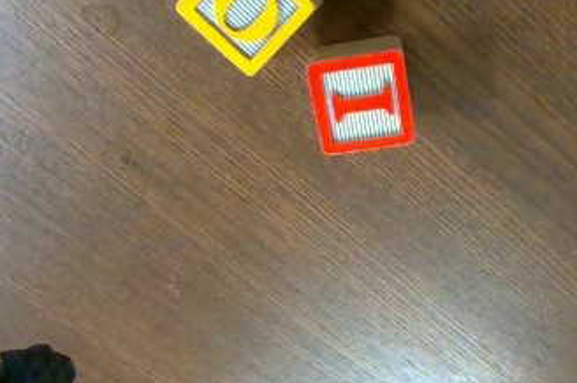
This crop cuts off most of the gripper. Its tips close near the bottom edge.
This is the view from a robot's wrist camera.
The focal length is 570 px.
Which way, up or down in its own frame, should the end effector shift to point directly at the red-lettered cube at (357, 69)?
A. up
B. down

A

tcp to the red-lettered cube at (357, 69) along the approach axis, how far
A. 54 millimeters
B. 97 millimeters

B

